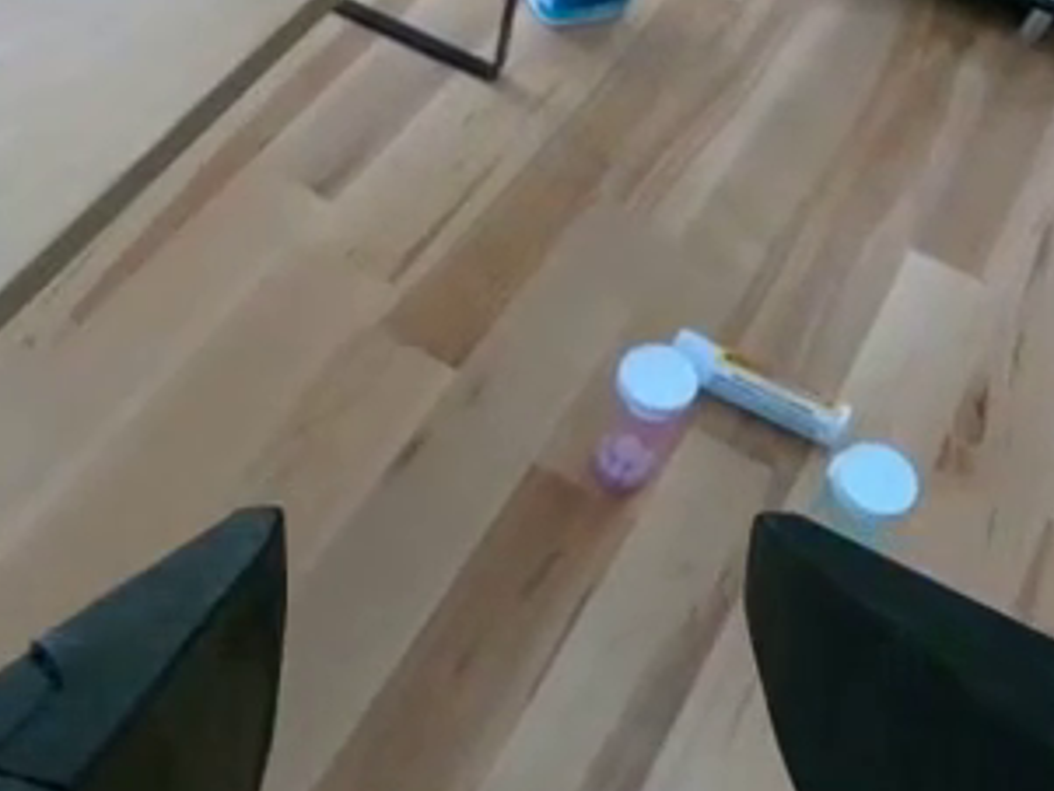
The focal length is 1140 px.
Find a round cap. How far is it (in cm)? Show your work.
Position in the image: (873, 477)
Endpoints: (828, 481), (915, 481)
Size in the image = 915 - 828 = 87 px
Physical size ≈ 2.8 cm
Distance from the camera = focal length * physical size / size in the image = 1140 * 2.8 / 87 = 36.7 cm
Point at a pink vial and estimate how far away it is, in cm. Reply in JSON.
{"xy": [656, 379], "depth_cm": 37.9}
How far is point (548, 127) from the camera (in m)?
0.530
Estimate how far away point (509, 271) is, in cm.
48.0
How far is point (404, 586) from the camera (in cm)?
39.5
